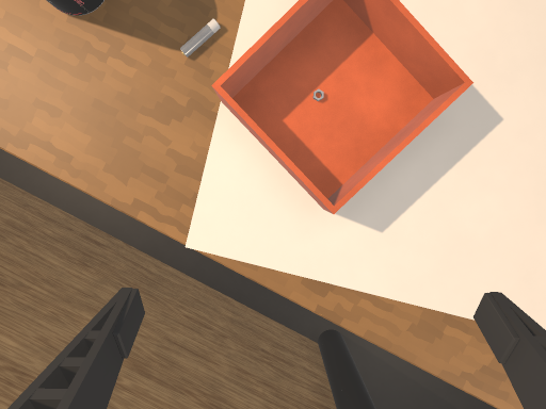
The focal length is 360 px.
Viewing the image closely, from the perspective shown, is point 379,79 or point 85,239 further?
point 85,239

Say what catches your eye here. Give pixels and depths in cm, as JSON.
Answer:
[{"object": "nut", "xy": [320, 92], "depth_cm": 35.2}, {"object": "bin", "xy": [356, 83], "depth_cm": 35.6}, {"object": "battery", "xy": [199, 37], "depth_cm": 34.7}]

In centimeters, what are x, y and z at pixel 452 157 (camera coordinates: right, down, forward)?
(18.3, -4.8, 36.4)

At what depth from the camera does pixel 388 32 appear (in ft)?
1.089

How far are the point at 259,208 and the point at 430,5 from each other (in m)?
0.264

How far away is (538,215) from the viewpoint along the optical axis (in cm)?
36.8

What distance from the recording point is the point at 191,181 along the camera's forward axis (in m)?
0.365

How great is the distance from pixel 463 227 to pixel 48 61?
0.453 m

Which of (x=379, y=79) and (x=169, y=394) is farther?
(x=169, y=394)

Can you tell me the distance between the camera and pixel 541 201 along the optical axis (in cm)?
36.7

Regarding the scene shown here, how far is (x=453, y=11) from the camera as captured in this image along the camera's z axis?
13.99 inches

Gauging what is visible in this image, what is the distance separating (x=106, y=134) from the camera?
36.2cm

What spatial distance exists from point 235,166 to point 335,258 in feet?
0.459

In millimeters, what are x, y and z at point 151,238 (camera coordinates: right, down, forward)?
(-407, 113, 1200)

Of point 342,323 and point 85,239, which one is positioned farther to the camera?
point 85,239

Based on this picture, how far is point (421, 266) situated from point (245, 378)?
572mm

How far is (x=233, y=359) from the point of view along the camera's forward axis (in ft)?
2.758

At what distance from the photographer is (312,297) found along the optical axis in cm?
37.2
